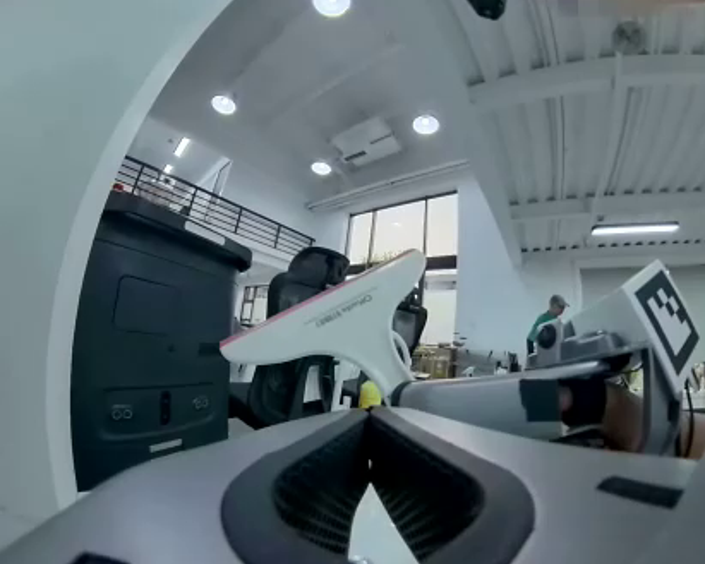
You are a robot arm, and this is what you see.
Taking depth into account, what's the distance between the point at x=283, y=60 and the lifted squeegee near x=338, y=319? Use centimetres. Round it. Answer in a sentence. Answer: The estimated distance from the lifted squeegee near x=338, y=319 to the point at x=283, y=60 is 494 cm.
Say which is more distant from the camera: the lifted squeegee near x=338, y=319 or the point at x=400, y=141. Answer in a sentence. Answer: Seen from the camera, of the lifted squeegee near x=338, y=319 and the point at x=400, y=141 the further one is the point at x=400, y=141.
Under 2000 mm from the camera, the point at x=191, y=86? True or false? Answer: false
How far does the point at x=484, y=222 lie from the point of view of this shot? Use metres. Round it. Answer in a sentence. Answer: The distance between the lens and the point at x=484, y=222 is 4.91 m.
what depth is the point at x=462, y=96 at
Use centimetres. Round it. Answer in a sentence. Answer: Looking through the camera, the point at x=462, y=96 is about 151 cm away.
